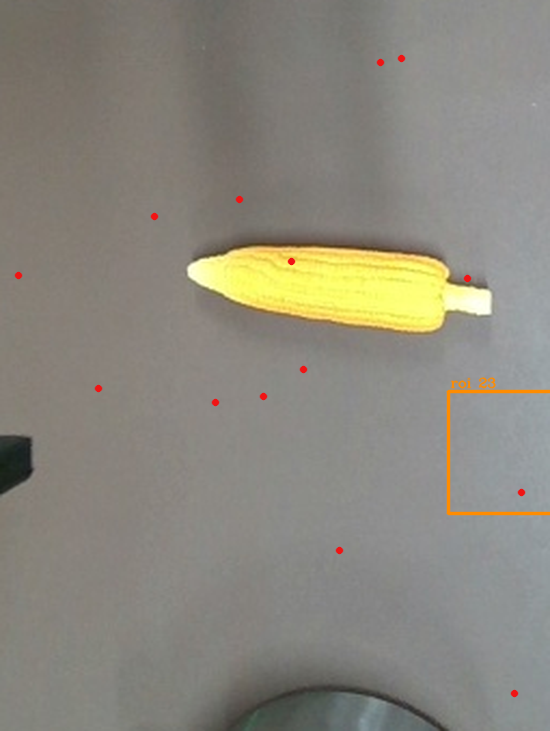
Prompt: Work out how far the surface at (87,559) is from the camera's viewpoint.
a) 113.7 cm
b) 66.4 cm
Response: b

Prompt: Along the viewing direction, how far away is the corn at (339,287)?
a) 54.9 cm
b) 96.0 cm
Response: a

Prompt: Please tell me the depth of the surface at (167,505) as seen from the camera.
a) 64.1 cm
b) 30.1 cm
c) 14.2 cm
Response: a

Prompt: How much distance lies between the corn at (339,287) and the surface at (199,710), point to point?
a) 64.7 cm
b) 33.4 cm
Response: b

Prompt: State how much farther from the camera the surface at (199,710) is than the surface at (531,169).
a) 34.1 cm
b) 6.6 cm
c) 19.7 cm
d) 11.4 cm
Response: d

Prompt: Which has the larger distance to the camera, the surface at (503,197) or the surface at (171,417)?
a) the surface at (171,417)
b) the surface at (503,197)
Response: a

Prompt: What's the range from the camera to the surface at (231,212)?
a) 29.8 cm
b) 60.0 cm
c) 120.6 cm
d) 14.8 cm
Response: b

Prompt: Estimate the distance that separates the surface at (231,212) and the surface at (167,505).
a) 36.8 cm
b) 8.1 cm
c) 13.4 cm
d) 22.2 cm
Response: d

